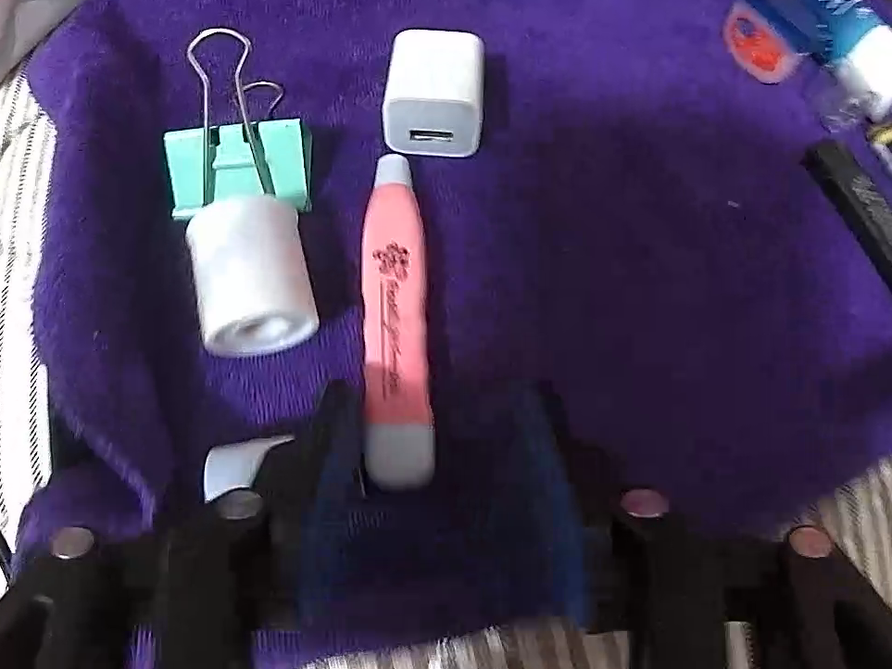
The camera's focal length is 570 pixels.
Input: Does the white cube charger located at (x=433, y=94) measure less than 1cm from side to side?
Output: No.
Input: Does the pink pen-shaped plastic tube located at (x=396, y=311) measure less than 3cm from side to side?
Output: Yes.
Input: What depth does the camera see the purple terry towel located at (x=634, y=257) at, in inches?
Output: Roughly 6.1in.
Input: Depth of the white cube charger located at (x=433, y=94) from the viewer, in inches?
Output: Roughly 5.8in.
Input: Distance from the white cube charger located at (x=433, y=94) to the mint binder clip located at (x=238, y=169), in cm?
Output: Roughly 5.8cm.
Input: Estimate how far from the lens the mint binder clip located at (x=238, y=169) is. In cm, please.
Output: Roughly 15.0cm.
